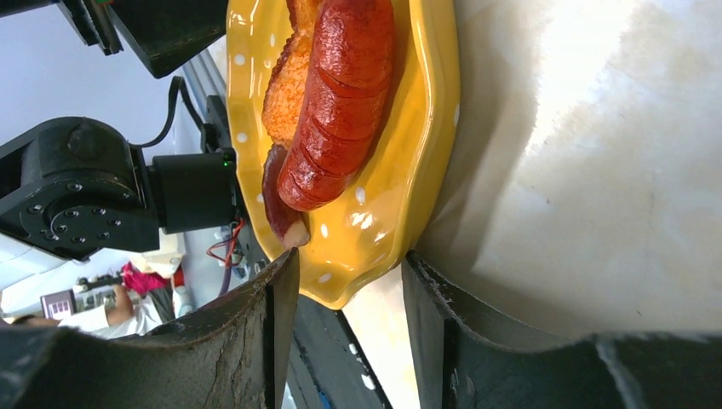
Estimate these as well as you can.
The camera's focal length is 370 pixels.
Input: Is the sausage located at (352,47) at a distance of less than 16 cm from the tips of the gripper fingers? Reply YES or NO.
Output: YES
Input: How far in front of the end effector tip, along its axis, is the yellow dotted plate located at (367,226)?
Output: 0.023 m
